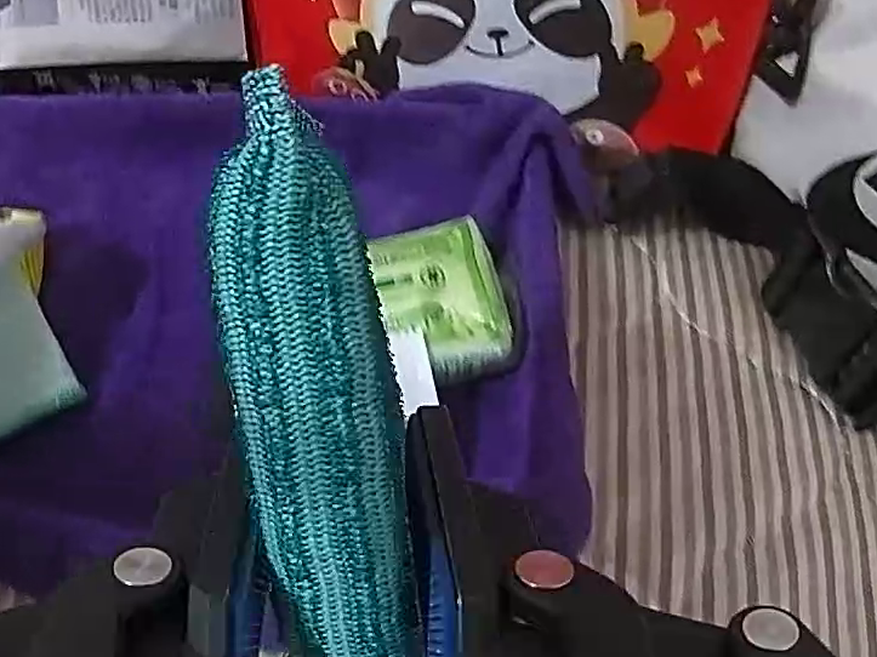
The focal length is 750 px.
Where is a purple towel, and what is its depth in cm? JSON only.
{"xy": [115, 169], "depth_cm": 34.0}
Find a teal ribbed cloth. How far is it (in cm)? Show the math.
Pixel: (303, 343)
Opposite edges: (248, 485), (404, 454)
Apparent span = √((404 − 248)² + (485 − 454)²) = 159 px
True span ≈ 1.8 cm
Depth = focal length × true span / apparent span = 750 × 1.8 / 159 = 8.5 cm
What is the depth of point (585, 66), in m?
0.302
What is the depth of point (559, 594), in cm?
6.9
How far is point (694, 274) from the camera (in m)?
0.295
